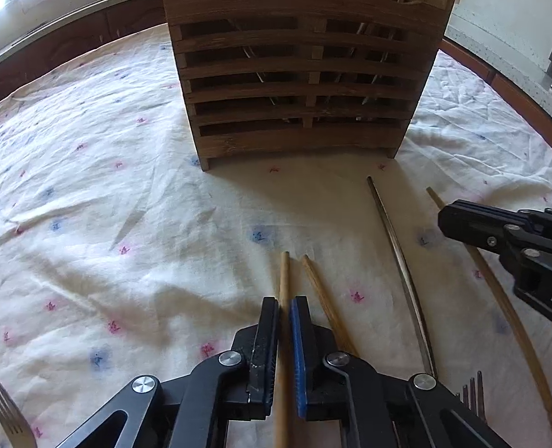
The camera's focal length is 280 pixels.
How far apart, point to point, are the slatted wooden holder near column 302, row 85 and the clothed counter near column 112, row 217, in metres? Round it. That's roughly 0.13 metres.
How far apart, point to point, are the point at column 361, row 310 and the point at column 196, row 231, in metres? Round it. That's roughly 0.09 metres.
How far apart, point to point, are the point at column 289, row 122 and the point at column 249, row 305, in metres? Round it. That's roughly 0.11 metres.
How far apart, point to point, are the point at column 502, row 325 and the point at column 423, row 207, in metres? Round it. That's roughly 0.09 metres.
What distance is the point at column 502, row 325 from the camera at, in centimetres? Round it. Approximately 12 centimetres.
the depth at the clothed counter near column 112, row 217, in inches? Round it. Approximately 6 inches.
